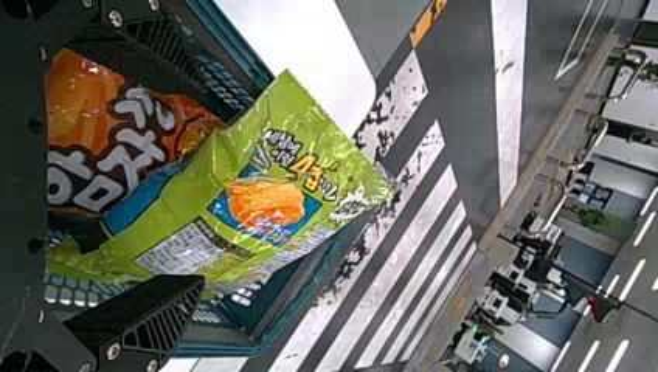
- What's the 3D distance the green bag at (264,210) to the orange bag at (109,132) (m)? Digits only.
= 0.123
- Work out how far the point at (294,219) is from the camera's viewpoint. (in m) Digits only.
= 0.248
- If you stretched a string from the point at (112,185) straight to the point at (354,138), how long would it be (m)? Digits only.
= 1.659
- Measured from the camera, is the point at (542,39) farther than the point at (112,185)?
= Yes
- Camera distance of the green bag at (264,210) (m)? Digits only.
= 0.231
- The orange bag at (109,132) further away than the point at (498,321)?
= No
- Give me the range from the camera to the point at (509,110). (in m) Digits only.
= 3.715
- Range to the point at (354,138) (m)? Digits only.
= 1.860
